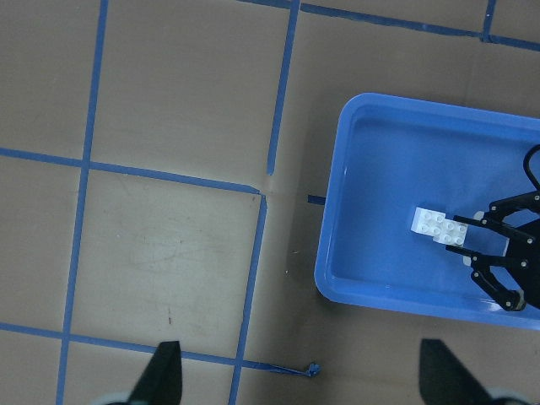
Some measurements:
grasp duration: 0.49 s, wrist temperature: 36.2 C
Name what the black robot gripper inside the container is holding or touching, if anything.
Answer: A small white object
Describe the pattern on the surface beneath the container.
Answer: Blue lines form a grid across the tan surface.
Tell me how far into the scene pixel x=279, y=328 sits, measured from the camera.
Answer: 53 cm
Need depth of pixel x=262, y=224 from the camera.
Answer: 52 cm
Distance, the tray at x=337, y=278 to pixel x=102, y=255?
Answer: 32 cm
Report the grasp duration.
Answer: The grasp duration is 0.49 s.
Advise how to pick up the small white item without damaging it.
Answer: Close the jaws gently on its opposite sides and lift it straight up.
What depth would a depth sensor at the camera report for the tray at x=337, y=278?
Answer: 52 cm
